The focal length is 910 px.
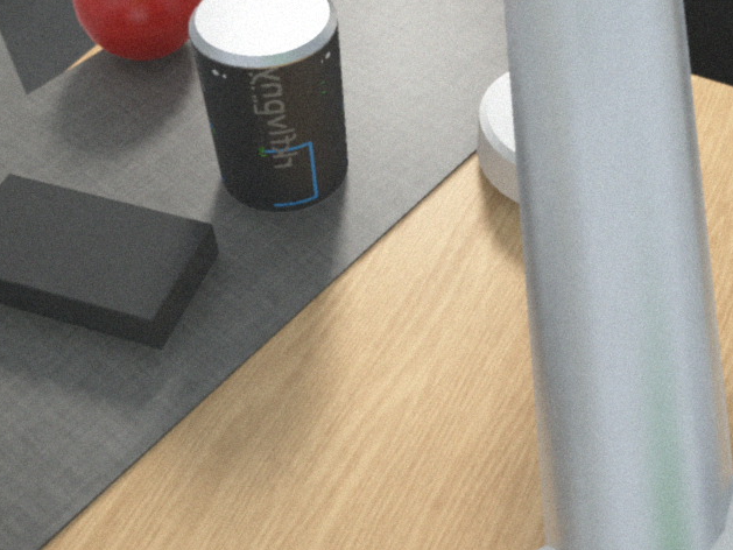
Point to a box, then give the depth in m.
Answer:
[82,259], 0.466 m

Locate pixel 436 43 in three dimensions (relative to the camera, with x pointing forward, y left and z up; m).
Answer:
(0.607, -0.047, 0.156)

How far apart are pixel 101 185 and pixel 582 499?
362 millimetres

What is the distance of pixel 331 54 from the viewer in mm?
450

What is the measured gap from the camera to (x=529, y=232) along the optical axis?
293 millimetres

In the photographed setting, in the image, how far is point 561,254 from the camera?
279 mm

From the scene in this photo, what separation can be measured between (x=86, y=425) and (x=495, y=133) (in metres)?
0.259

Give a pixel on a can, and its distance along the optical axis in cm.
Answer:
(273, 91), 44.2 cm

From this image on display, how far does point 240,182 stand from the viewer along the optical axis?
1.637 feet

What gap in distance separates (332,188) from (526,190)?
23.0cm

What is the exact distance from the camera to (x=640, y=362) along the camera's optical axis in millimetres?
265

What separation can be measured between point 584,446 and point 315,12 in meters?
0.271

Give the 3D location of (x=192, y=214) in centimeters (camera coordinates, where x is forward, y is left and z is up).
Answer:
(51.7, 9.8, 3.4)

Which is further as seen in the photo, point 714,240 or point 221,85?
point 714,240

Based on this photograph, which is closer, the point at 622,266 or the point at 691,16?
the point at 622,266

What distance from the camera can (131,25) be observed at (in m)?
0.557

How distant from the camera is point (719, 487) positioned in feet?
0.875

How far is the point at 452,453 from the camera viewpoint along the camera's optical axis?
1.378 feet
